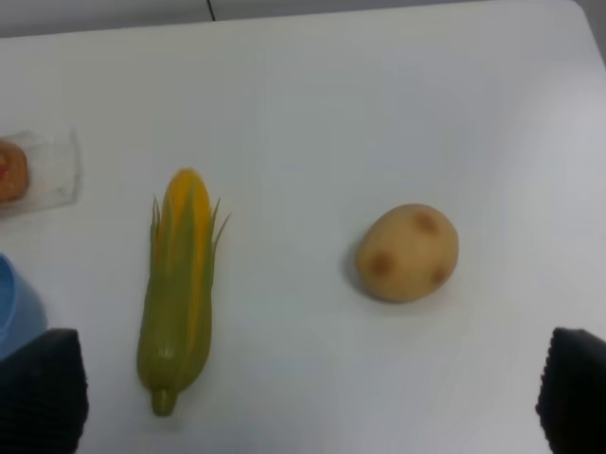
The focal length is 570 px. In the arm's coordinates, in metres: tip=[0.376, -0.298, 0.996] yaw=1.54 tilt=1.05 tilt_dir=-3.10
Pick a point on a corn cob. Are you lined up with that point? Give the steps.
Corn cob: at (177, 284)
Spot straight below the gripper: below the picture
Error right in the picture ≈ -0.120 m
Error up in the picture ≈ 0.167 m
Picture right, in the arm's axes = (cos(yaw), sin(yaw)) = (cos(1.54), sin(1.54)) = (0.031, 1.000)
Picture up, in the arm's axes = (-sin(yaw), cos(yaw)) = (-1.000, 0.031)
Move = error right · picture right + error up · picture up = -0.120 · (0.031, 1.000) + 0.167 · (-1.000, 0.031) = (-0.171, -0.115) m
Goal = tip + move = (0.376, -0.298) + (-0.171, -0.115) = (0.205, -0.413) m
Distance to move = √((-0.171)² + (-0.115)²) = 0.206 m
Lined up (within 0.02 m)? 0.206 ≥ 0.02, so no
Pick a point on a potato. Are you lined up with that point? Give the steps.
Potato: at (406, 252)
Spot straight below the gripper: below the picture
Error right in the picture ≈ 0.041 m
Error up in the picture ≈ 0.174 m
Picture right, in the arm's axes = (cos(yaw), sin(yaw)) = (cos(1.54), sin(1.54)) = (0.031, 1.000)
Picture up, in the arm's axes = (-sin(yaw), cos(yaw)) = (-1.000, 0.031)
Move = error right · picture right + error up · picture up = 0.041 · (0.031, 1.000) + 0.174 · (-1.000, 0.031) = (-0.173, 0.046) m
Goal = tip + move = (0.376, -0.298) + (-0.173, 0.046) = (0.203, -0.252) m
Distance to move = √((-0.173)² + 0.046²) = 0.179 m
Lined up (within 0.02 m)? 0.179 ≥ 0.02, so no
